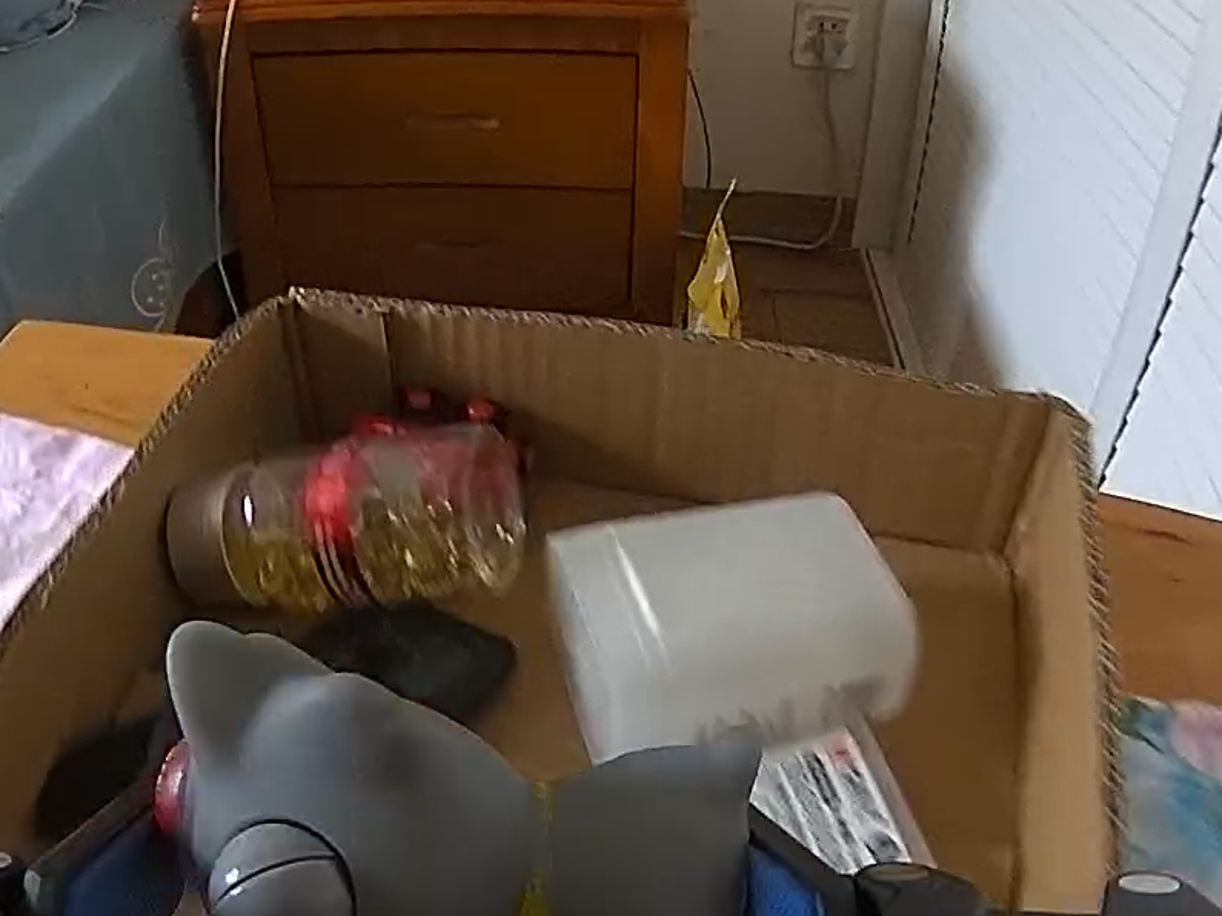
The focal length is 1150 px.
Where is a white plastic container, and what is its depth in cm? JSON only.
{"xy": [730, 630], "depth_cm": 26.6}
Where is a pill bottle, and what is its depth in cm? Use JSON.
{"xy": [354, 523], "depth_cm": 28.9}
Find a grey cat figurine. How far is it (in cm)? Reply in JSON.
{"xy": [469, 876], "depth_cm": 11.2}
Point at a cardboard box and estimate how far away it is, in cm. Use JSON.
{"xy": [1053, 600], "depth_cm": 27.5}
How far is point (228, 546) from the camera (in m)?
0.308
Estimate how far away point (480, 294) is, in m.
1.206
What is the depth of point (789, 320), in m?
1.392
